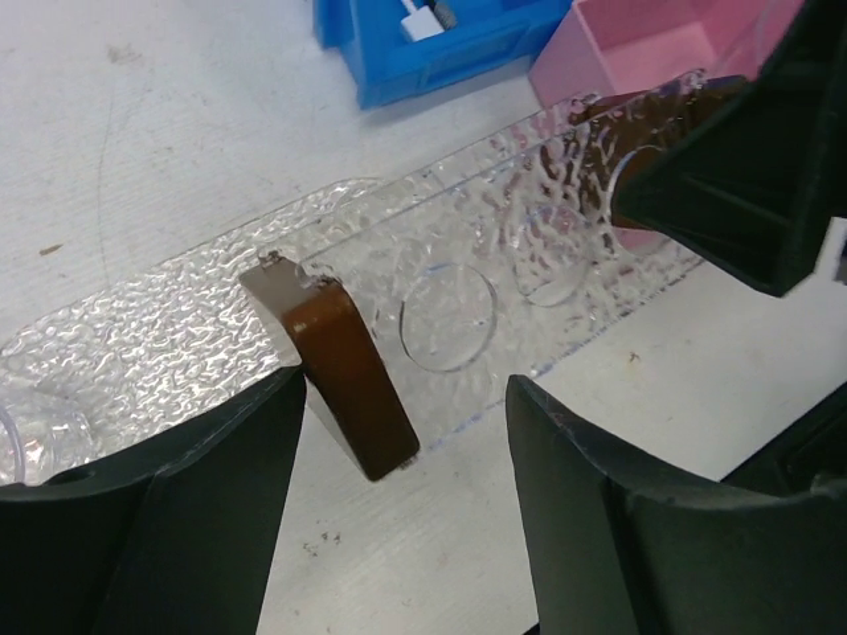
(1) Tell me the sideways offset of the pink box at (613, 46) relative to the end effector. (Unit: millimeters)
Solution: right by 145 mm
(2) gap between jaw tips and the blue bin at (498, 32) in millimeters?
Solution: 259 mm
(3) how far forward along the tool axis is the pink box relative to the finger tips
(Unit: millimeters)
Solution: 326 mm
